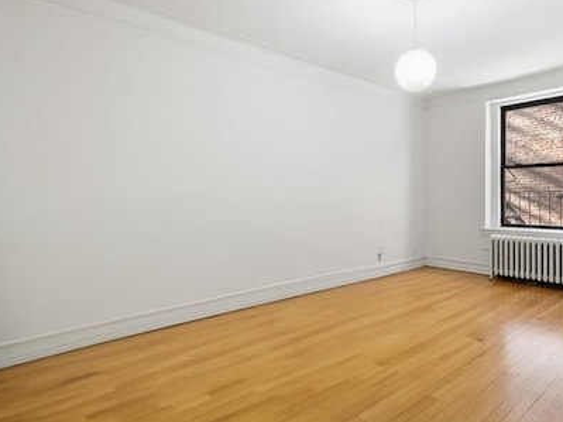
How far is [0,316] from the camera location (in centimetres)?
316

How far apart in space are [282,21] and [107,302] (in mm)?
2980

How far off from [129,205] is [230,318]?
1.45 metres

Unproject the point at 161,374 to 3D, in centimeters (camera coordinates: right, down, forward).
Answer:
(-79, 110, 291)

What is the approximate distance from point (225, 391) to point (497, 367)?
1.84 metres

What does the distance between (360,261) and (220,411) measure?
363 cm

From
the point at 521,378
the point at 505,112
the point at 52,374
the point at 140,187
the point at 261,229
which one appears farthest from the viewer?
the point at 505,112

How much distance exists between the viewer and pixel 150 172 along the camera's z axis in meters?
3.79

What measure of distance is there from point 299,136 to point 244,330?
2386 mm

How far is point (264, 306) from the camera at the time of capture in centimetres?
452

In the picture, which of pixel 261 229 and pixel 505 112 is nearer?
pixel 261 229

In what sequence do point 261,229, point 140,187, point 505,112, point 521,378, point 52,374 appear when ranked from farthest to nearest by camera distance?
point 505,112 → point 261,229 → point 140,187 → point 52,374 → point 521,378

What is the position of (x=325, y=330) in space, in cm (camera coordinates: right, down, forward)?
(41, 107, 364)

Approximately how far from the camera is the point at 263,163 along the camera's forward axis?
15.0 ft

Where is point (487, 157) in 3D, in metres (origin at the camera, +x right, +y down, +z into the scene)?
(3.14, -0.81, 5.78)

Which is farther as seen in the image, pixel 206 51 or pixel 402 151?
pixel 402 151

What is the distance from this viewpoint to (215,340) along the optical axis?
3.52 meters

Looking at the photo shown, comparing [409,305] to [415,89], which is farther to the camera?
[409,305]

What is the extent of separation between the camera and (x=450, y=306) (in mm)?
4184

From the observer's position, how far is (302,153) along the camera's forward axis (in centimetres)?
496

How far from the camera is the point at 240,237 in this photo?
14.5 ft

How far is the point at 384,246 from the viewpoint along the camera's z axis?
6.01 m

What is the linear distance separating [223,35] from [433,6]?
2.10 metres
